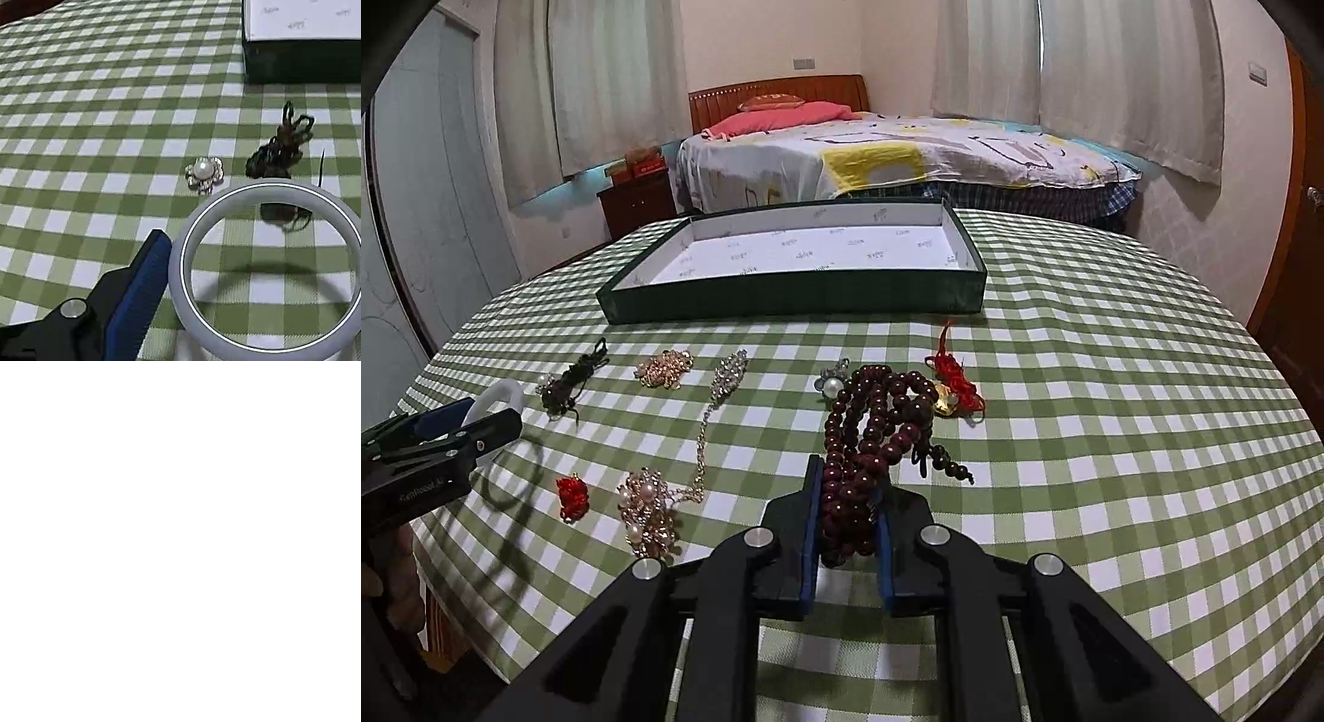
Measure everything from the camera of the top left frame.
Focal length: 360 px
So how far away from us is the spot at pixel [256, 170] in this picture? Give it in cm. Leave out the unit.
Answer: 18.8
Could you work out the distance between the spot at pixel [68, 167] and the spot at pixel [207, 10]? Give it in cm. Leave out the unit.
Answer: 22.6
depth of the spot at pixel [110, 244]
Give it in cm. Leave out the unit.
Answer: 18.0
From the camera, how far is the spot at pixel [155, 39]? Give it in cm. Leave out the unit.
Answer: 31.8
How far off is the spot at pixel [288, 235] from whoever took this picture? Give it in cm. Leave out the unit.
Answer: 16.3
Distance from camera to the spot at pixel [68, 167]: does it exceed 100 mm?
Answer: yes
